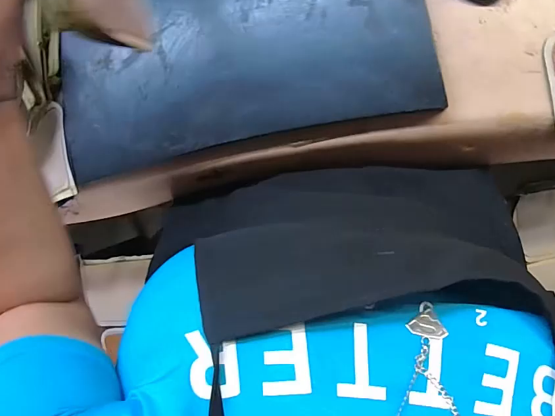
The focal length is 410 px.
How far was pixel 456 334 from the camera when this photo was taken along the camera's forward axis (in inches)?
7.90

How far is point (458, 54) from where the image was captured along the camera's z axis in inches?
13.02

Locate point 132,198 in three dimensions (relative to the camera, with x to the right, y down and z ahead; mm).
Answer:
(-177, -14, 472)

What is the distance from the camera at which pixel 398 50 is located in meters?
0.331

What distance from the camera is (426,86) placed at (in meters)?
0.327

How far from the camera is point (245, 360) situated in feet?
0.632

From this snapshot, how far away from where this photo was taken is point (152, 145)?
1.351 feet

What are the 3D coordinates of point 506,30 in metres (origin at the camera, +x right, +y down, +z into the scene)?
(0.212, -0.176, 0.316)

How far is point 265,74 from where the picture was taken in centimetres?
36.4

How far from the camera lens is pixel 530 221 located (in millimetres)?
505

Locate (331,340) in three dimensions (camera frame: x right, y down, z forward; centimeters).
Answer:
(2.7, 6.8, 19.9)

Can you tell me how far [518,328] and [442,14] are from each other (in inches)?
11.51

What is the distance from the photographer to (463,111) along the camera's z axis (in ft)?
1.093
